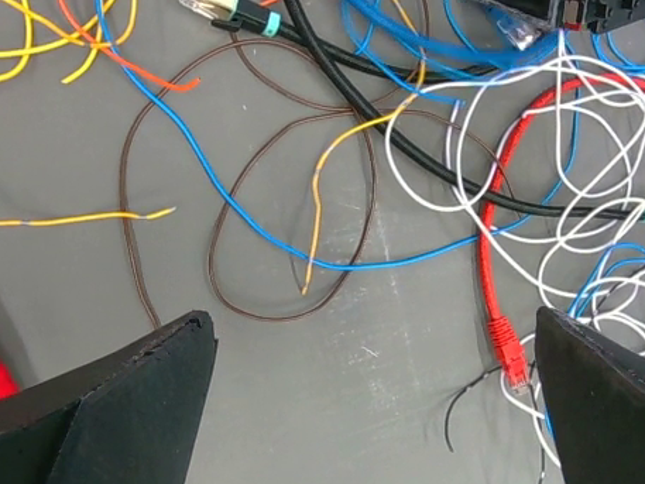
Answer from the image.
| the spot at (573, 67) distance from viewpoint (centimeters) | 32.5 |
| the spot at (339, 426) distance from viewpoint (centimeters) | 27.7 |
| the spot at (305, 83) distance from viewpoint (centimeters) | 27.6 |
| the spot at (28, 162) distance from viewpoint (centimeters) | 23.8 |
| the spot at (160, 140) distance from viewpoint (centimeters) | 25.4 |
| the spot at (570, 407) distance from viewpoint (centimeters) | 11.6 |
